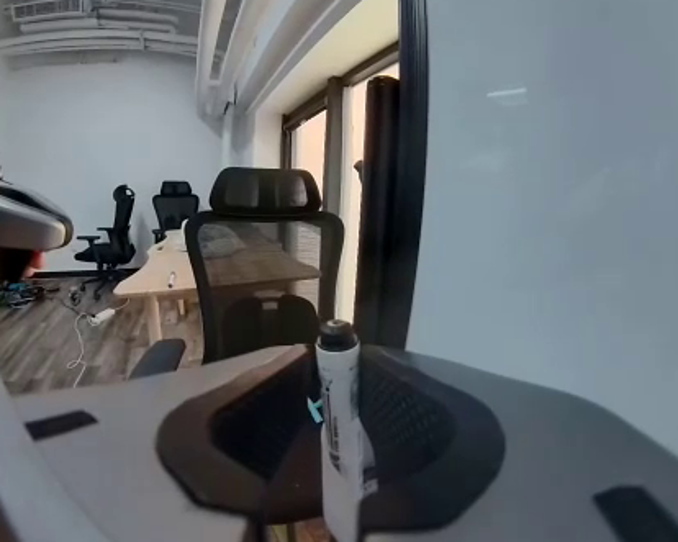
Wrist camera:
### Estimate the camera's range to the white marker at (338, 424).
roughly 11.2 centimeters

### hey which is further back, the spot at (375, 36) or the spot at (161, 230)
the spot at (161, 230)

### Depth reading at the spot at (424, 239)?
roughly 12.5 centimeters

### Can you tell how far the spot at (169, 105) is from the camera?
roughly 207.8 centimeters

